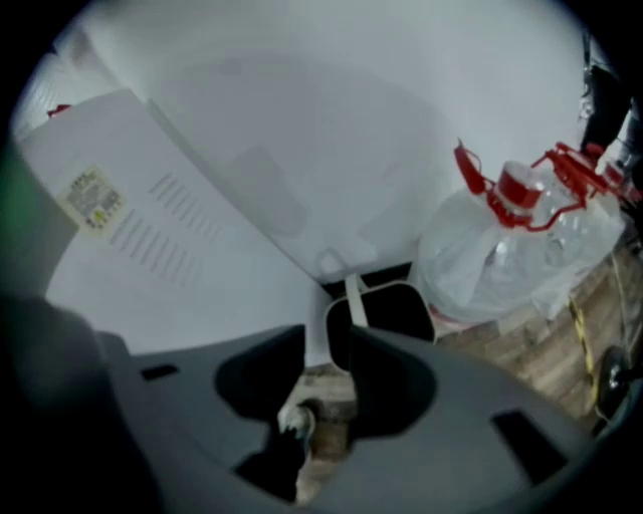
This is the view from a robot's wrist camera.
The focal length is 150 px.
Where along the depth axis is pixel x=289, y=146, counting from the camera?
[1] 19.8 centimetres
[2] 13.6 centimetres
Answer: [1] 19.8 centimetres
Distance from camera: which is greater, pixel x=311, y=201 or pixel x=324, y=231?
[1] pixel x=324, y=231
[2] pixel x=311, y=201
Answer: [1] pixel x=324, y=231
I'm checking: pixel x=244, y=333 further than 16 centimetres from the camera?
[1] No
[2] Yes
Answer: [2] Yes
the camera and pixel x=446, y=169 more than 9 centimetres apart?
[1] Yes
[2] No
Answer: [1] Yes
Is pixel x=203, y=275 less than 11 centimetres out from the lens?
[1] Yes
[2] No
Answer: [2] No
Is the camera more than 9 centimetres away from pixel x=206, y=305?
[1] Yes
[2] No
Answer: [1] Yes
